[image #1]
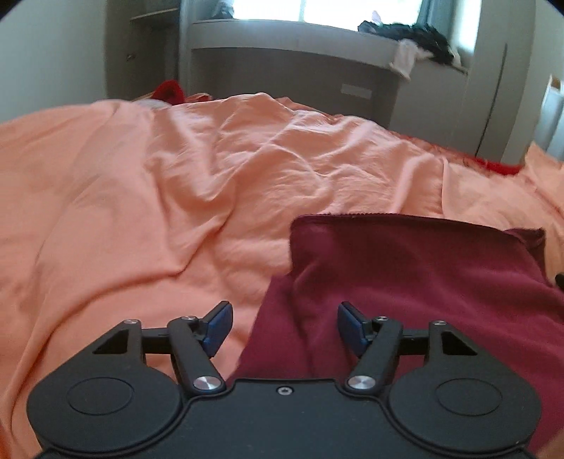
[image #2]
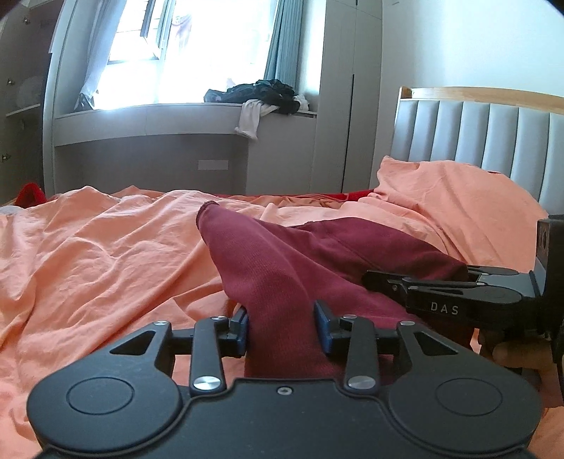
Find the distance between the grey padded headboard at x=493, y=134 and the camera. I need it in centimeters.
83.4
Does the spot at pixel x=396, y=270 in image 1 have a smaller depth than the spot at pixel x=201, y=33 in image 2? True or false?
True
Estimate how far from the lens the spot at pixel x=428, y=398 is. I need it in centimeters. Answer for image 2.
5.2
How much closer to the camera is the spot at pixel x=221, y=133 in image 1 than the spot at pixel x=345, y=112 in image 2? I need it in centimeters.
134.1
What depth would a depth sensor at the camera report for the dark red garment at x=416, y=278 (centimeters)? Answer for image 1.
19.2
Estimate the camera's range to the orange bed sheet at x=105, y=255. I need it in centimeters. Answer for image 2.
35.1
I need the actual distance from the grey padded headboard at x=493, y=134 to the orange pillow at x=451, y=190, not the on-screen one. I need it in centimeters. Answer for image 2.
62.8
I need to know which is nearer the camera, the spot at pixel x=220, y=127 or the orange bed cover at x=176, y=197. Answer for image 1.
orange bed cover at x=176, y=197
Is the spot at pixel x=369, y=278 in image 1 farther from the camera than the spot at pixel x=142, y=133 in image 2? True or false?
False
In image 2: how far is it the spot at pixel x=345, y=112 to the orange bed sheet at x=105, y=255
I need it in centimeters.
195.2
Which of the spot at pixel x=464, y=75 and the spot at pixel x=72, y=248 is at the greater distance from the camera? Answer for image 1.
spot at pixel x=464, y=75
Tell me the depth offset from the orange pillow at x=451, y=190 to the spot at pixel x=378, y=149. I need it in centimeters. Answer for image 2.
137.6
